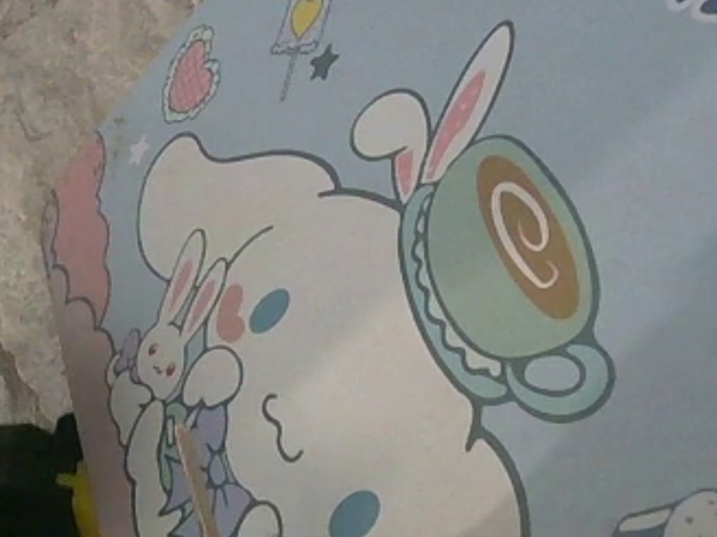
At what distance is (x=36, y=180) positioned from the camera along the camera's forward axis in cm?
34.9

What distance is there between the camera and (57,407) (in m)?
0.28

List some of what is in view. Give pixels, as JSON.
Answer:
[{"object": "thin key", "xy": [200, 490]}]

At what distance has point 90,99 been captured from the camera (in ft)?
1.12

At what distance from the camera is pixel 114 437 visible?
6.54 inches

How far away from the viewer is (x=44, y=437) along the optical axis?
17.1 centimetres
